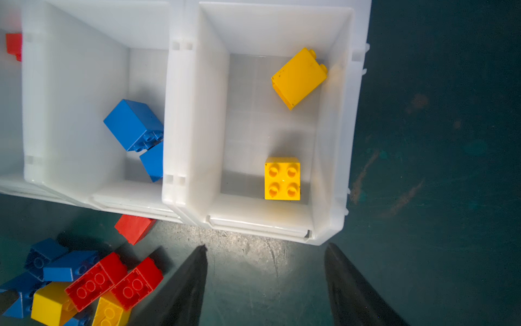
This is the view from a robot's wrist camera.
Question: With the origin at the yellow brick at (x=53, y=311) and x increasing to the right in the image, is the yellow lego at (x=299, y=77)'s x coordinate positive or negative?
Answer: positive

Question: From the camera's view, which side of the yellow brick at (x=53, y=311) should you push, left or right, to slide it toward the blue lego at (x=132, y=122)?
Answer: left

Question: A lid slides in horizontally and hides the red lego at (x=105, y=274) only after hiding the yellow lego at (x=299, y=77). From which side of the image does it enter: right or left?
Answer: right

Question: Which of the blue lego at (x=132, y=122) or the red lego at (x=105, y=274) survives longer if the picture is cropped upward from its bottom?
Answer: the blue lego

